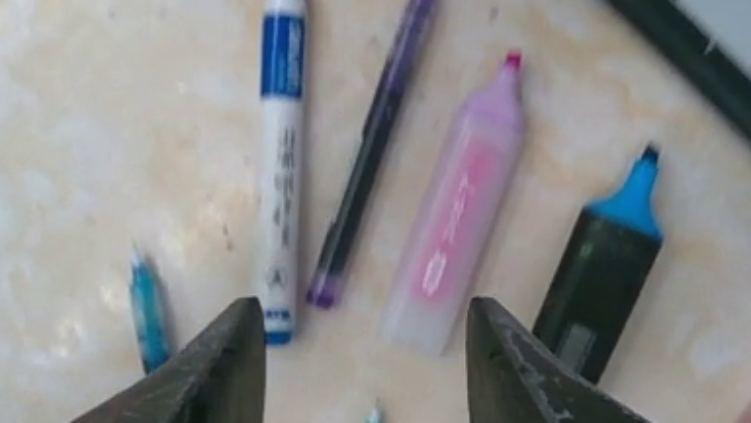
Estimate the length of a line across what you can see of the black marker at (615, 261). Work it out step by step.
Actual span ≈ 2.7 cm
Endpoints: (567, 241), (647, 274)
Span in pixels = √((647 - 567)² + (274 - 241)²) = 87 px
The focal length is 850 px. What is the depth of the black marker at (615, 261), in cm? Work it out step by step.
Depth = focal length · actual span / span in pixels = 850 · 2.7 / 87 = 26.4 cm
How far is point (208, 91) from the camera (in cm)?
29.2
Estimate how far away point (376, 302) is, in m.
0.286
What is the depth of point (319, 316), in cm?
28.7
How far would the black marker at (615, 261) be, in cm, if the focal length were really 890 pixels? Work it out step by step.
Depth = focal length · actual span / span in pixels = 890 · 2.7 / 87 = 27.6 cm
